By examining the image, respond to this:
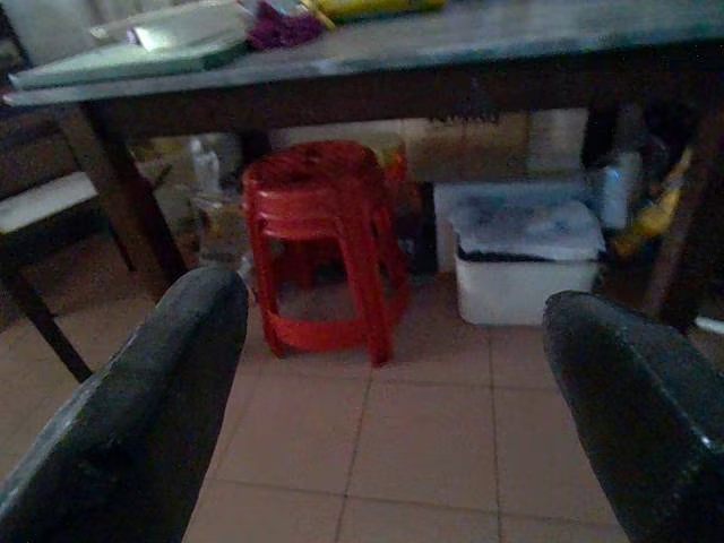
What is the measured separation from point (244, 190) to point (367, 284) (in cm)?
32.5

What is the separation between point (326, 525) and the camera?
85.0 cm

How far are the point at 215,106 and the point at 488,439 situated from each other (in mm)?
798

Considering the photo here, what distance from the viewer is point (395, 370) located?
110.2 cm

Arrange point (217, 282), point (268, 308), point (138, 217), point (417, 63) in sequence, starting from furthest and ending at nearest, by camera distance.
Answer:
point (268, 308)
point (138, 217)
point (417, 63)
point (217, 282)

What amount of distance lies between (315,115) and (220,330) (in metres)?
0.68

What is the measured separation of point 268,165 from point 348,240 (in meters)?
0.25

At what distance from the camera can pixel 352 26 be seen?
0.84m

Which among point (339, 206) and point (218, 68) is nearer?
point (218, 68)

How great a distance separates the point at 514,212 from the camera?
43.13 inches

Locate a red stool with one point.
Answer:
[322, 243]

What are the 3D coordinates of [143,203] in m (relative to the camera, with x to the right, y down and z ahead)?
(-0.442, -0.128, 0.920)

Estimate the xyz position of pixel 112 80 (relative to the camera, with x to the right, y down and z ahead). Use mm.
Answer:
(-395, -291, 723)

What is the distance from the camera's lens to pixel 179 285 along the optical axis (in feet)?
0.28

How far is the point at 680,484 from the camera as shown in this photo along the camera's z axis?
6.1 centimetres

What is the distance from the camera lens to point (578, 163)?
1.17 m

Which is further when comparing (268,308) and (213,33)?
(268,308)

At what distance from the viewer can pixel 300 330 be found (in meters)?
1.06
